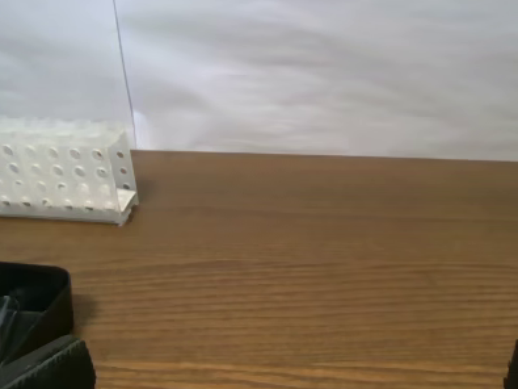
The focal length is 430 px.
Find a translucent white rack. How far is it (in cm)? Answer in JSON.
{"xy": [25, 167], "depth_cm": 43.4}
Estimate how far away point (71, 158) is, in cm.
42.8
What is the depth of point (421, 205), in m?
0.522
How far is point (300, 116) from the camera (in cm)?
60.6
